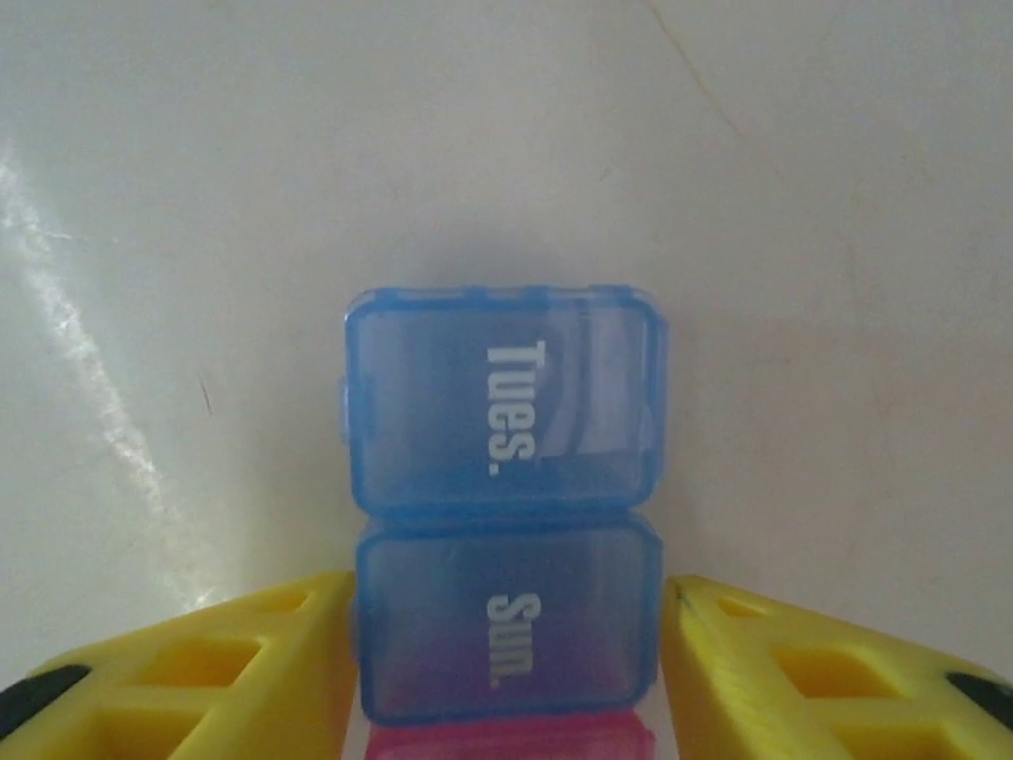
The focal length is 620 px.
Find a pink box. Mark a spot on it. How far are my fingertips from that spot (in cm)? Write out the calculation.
Where the fingertips would meet: at (512, 602), depth ≈ 9.4 cm
Pink box: at (504, 738), depth ≈ 8.7 cm
Ahead = object depth - fingertip depth = 8.7 - 9.4 = -0.7 cm
Right of the fingertips ≈ -0.1 cm
Down from the fingertips ≈ 1.7 cm
Straight-line distance = √(ahead² + right² + down²) = √((-0.7)² + (-0.1)² + 1.7²) = 1.8 cm
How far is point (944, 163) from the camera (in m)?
0.103
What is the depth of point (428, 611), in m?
0.082
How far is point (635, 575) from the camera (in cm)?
8.5
